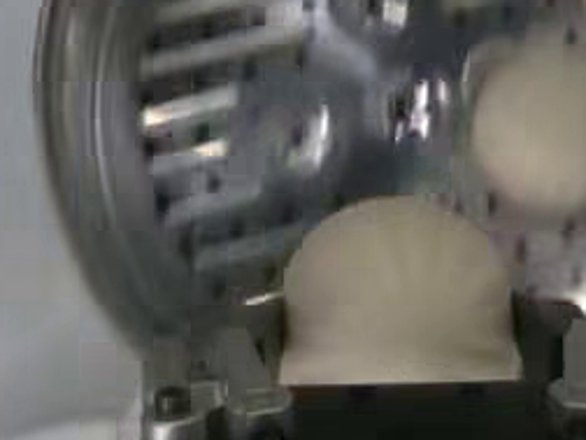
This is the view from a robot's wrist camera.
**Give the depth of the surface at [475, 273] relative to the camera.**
228 mm

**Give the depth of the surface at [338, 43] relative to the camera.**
357 mm

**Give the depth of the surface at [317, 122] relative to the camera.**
357 mm

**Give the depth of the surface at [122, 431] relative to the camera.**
484 mm

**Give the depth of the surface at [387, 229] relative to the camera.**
231 mm

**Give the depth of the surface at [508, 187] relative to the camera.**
332 mm

